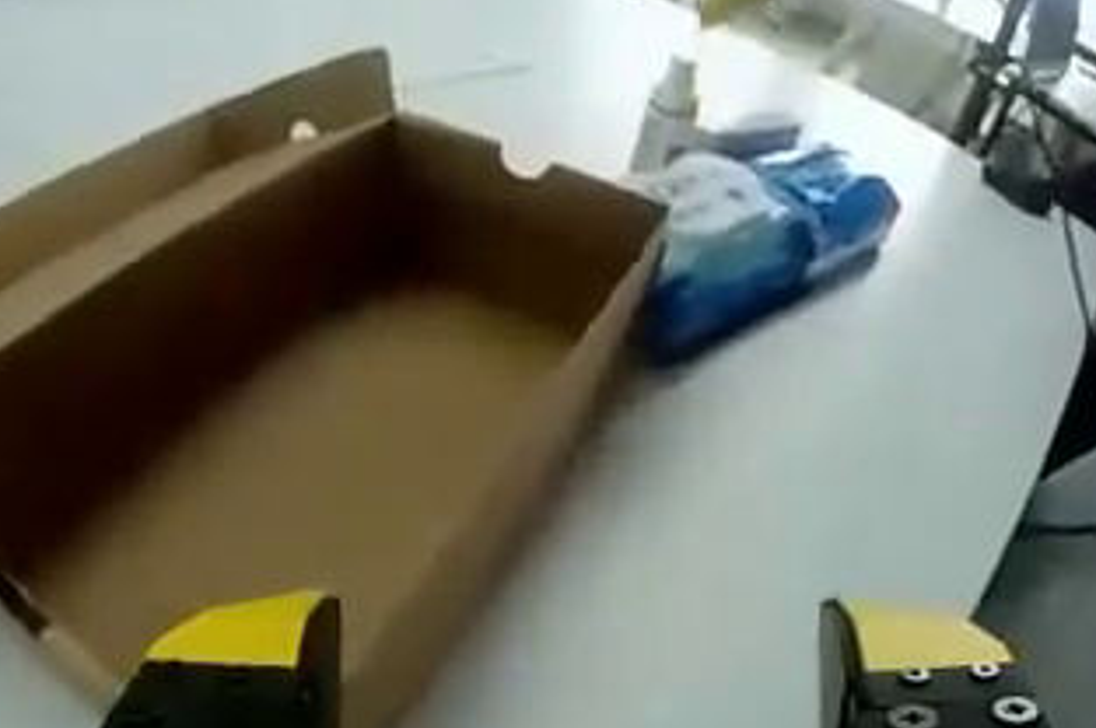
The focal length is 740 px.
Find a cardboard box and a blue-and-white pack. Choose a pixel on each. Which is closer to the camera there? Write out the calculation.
Cardboard box: pixel (278, 351), depth ≈ 33.2 cm
Blue-and-white pack: pixel (761, 232), depth ≈ 41.0 cm
Comparison: 33.2 < 41.0
Answer: cardboard box
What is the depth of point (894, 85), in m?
2.26
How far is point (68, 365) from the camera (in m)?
0.22
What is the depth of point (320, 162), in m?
0.33
